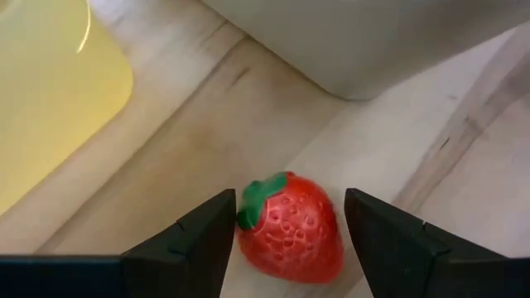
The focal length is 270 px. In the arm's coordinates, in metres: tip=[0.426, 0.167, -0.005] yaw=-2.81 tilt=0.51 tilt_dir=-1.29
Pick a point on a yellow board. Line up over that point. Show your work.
Yellow board: pixel (50, 91)
Spot straight below the gripper: (292, 198)
Offset right in the image ≈ -0.079 m
Offset up in the image ≈ 0.034 m
Image right, in the arm's axes = (cos(yaw), sin(yaw)) = (cos(-2.81), sin(-2.81)) = (-0.946, -0.326)
Image up, in the arm's axes = (-sin(yaw), cos(yaw)) = (0.326, -0.946)
Move = offset right * image right + offset up * image up = -0.079 * (-0.946, -0.326) + 0.034 * (0.326, -0.946) = (0.086, -0.006) m
Goal = tip + move = (0.426, 0.167) + (0.086, -0.006) = (0.512, 0.161) m
Length of the move = sqrt(0.086^2 + (-0.006)^2) = 0.086 m
Lined up to begin with (within 0.02 m)? 0.086 >= 0.02, so no
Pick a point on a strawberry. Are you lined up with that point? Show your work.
Strawberry: pixel (291, 225)
Spot straight below the gripper: (292, 198)
Offset right in the image ≈ -0.003 m
Offset up in the image ≈ -0.009 m
Image right, in the arm's axes = (cos(yaw), sin(yaw)) = (cos(-2.81), sin(-2.81)) = (-0.946, -0.326)
Image up, in the arm's axes = (-sin(yaw), cos(yaw)) = (0.326, -0.946)
Move = offset right * image right + offset up * image up = -0.003 * (-0.946, -0.326) + (-0.009) * (0.326, -0.946) = (0.000, 0.009) m
Goal = tip + move = (0.426, 0.167) + (0.000, 0.009) = (0.426, 0.176) m
Length of the move = sqrt(0.000^2 + 0.009^2) = 0.009 m
Lined up (within 0.02 m)? 0.009 < 0.02, so yes
